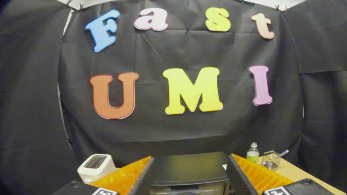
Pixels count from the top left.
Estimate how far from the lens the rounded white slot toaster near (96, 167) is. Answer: It's 50.6 cm away.
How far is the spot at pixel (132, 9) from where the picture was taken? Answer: It's about 89.7 cm away.
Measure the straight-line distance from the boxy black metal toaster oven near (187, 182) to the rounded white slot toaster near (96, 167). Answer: About 39.8 cm.
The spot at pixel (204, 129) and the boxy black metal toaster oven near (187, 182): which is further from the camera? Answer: Farther: the spot at pixel (204, 129)
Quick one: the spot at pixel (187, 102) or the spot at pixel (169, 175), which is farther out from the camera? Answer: It's the spot at pixel (187, 102).
